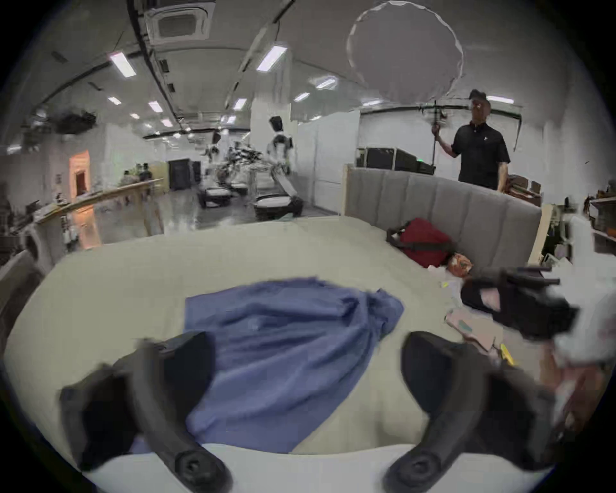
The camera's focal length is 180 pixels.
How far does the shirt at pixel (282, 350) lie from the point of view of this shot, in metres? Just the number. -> 0.301
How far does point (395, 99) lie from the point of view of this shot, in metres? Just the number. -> 0.927
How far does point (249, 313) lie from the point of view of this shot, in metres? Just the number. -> 0.373
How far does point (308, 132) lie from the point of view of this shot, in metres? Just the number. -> 3.319
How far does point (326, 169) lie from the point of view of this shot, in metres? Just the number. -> 3.099
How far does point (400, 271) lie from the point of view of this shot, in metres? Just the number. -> 0.589
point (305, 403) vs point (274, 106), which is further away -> point (274, 106)
